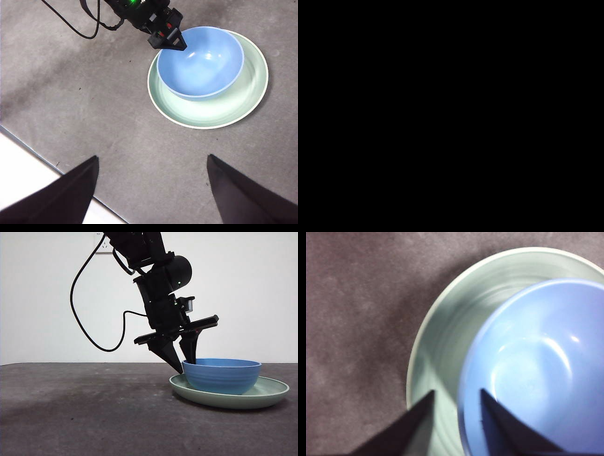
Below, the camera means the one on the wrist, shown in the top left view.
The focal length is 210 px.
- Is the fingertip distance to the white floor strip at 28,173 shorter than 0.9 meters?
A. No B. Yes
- B. Yes
